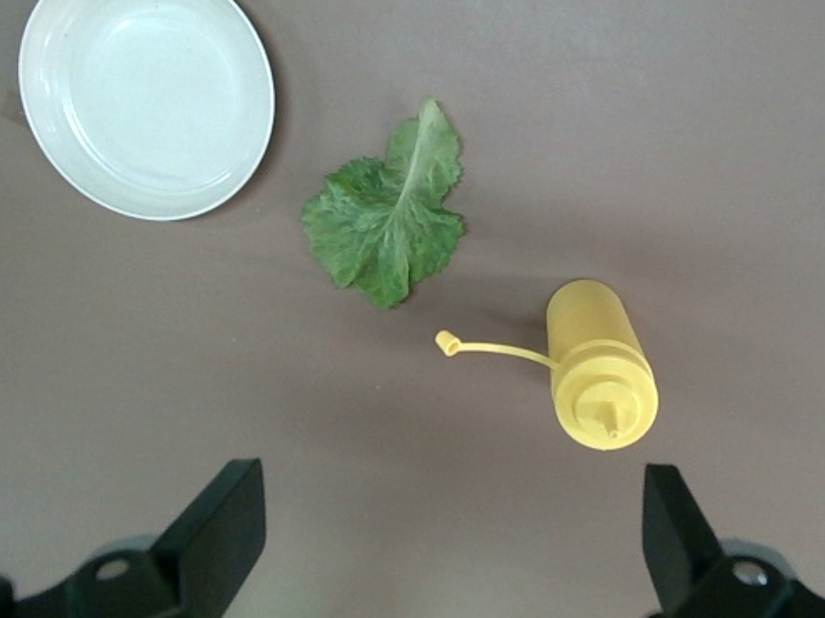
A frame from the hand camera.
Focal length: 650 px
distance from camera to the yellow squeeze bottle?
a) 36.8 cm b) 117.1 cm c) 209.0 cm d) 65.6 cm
a
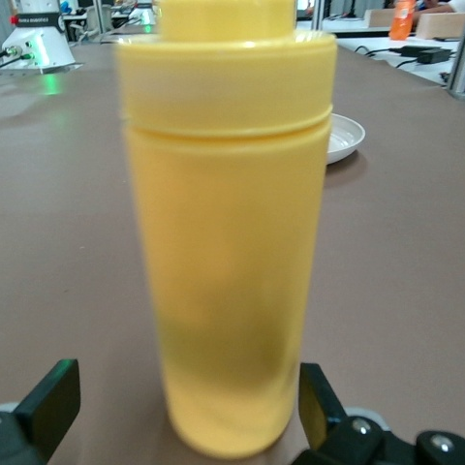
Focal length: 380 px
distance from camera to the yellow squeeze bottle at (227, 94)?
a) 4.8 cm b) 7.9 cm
b
